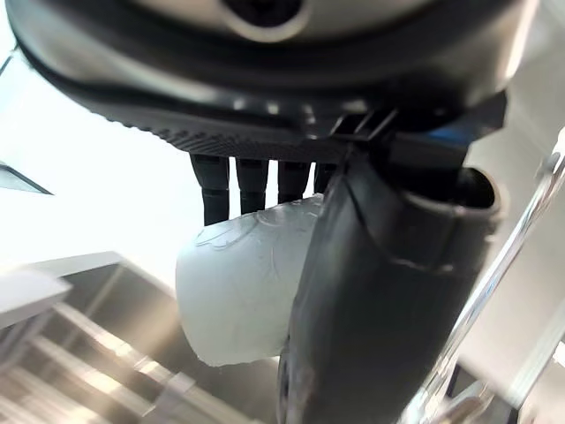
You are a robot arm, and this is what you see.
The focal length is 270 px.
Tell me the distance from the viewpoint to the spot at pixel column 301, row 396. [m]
about 0.074 m

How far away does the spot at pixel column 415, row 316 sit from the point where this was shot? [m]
about 0.052 m

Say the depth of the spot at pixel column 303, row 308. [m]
about 0.070 m

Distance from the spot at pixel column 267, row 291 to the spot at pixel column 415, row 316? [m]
about 0.052 m

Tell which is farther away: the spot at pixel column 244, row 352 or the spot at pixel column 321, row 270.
the spot at pixel column 244, row 352

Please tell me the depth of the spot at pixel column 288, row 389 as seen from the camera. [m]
about 0.081 m

